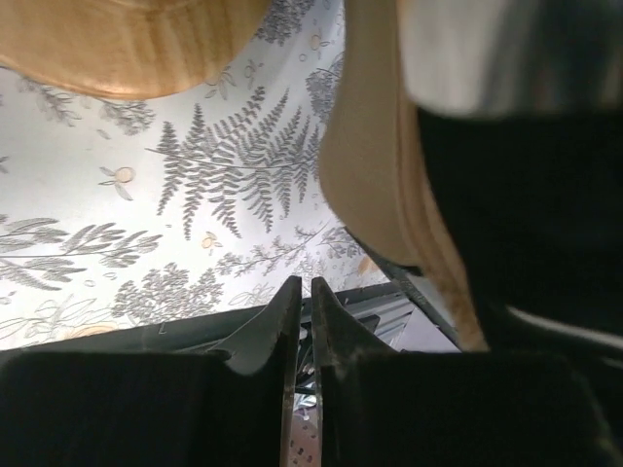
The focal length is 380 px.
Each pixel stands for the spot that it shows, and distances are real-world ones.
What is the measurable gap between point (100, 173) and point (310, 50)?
146mm

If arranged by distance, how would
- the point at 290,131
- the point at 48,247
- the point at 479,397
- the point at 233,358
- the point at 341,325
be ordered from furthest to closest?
the point at 290,131
the point at 48,247
the point at 341,325
the point at 233,358
the point at 479,397

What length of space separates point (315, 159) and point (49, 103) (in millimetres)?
180

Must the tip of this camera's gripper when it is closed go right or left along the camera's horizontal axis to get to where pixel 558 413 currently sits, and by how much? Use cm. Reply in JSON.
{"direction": "right", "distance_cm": 2.4}

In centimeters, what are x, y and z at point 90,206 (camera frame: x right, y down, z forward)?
(-10.3, -1.5, 17.3)

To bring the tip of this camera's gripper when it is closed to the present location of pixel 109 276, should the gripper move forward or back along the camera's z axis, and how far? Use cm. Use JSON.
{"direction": "forward", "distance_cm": 4.7}

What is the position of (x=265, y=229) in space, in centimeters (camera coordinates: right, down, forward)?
(-3.6, -0.7, 28.1)

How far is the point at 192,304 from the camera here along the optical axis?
25.5 cm

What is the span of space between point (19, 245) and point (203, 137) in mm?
99

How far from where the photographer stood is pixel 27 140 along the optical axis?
0.143m

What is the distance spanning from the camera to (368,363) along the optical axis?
0.114 feet

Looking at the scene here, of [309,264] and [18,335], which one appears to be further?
[309,264]

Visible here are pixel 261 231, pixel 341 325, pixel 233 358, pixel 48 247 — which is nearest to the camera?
pixel 233 358

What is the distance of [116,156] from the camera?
0.172 m

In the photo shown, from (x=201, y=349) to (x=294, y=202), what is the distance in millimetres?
132

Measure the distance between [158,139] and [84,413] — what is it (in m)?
0.176

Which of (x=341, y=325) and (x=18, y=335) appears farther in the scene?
(x=18, y=335)

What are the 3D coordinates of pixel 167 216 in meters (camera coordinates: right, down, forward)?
(-0.081, -0.013, 0.209)

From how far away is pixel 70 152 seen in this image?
0.157 meters

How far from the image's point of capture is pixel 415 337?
77.3 cm

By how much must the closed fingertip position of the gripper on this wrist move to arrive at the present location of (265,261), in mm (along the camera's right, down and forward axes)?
(-34, -1, 149)

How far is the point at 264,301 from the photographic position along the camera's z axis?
32.2 centimetres

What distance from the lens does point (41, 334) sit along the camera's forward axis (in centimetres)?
18.0

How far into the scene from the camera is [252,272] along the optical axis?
0.292m

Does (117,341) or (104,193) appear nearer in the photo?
(104,193)

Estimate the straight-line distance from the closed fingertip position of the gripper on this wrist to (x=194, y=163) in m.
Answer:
0.104

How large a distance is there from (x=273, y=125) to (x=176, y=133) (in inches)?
2.72
